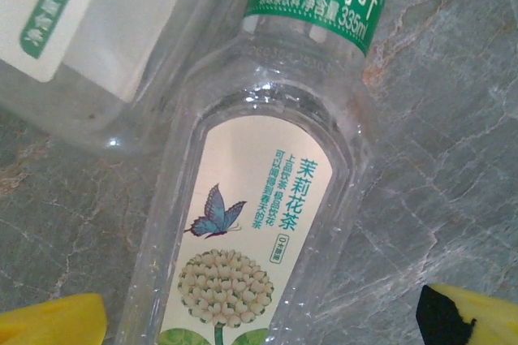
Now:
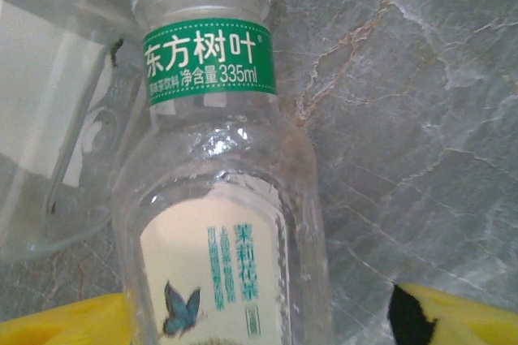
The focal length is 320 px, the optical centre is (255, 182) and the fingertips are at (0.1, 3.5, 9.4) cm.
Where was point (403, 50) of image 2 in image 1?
[487, 12]
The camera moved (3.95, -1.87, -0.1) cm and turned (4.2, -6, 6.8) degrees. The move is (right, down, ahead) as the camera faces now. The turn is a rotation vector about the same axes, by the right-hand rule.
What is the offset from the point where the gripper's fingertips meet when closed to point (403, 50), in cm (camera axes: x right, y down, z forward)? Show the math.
Match in image 1: (487, 12)
Lens distortion: small
Without the rotation = (487, 12) rotated by (-4.2, 6, -6.8) degrees = (509, 0)
Shift in x = 509 - 403 = 106 px
Pixels from centre = 509 - 255 = 254 px
Depth = (focal length × move right - pixels from centre × move ahead) / shift = (320 × 3.95 - 254 × (-0.1)) / 106 = (1264 - (-25.4)) / 106 = 1289.4 / 106 = 12.2 cm
Right of the camera = (x - centre x) × depth / focal length = (403 - 255) × 12.2 / 320 = 5.6 cm
Down from the camera = (y - centre y) × depth / focal length = (50 - 182) × 12.2 / 320 = -5.0 cm
Offset = (right, down, depth) - fingertips = (5.6, -5.0, 12.2) - (0.1, 3.5, 9.4) = (5.5, -8.5, 2.8) cm
Would closing now pinch that exact spot? no
